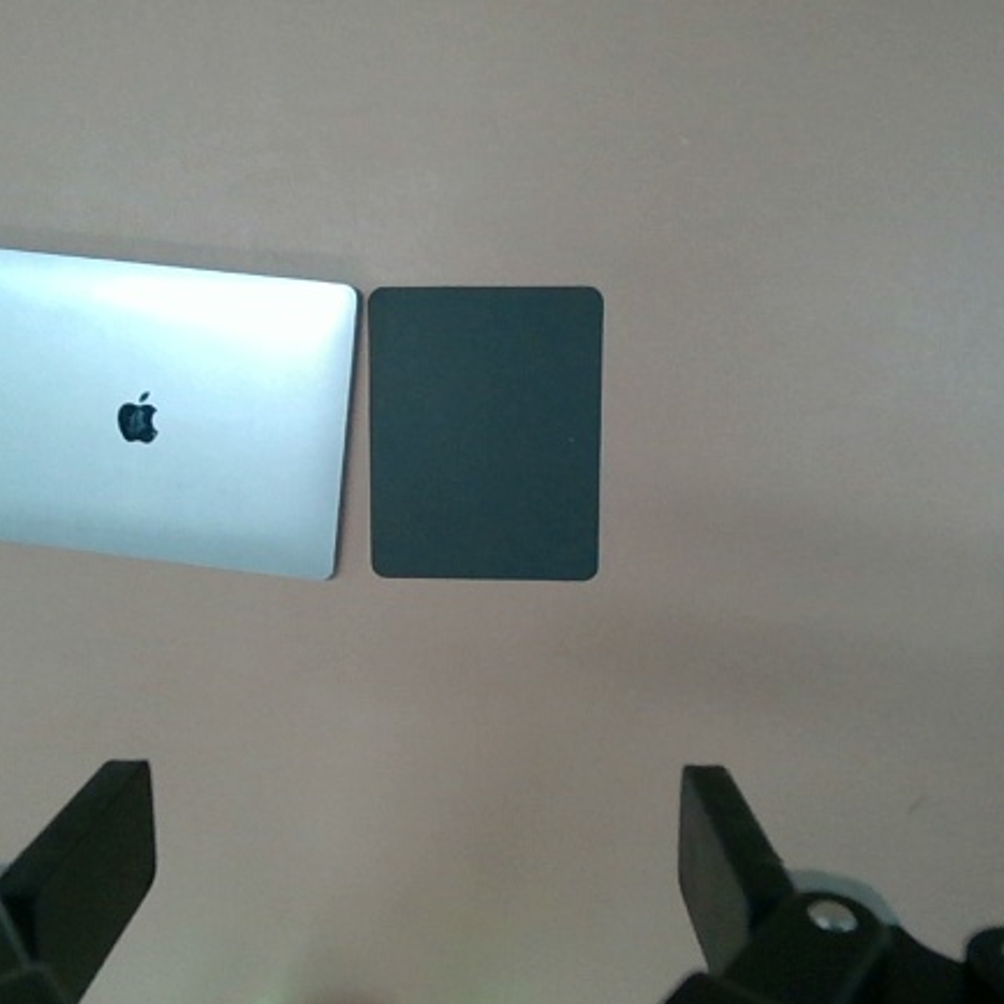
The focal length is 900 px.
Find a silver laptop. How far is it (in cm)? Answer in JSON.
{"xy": [137, 410], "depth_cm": 63.8}
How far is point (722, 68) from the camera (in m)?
0.599
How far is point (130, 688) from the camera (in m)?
0.674
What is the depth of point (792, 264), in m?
0.613
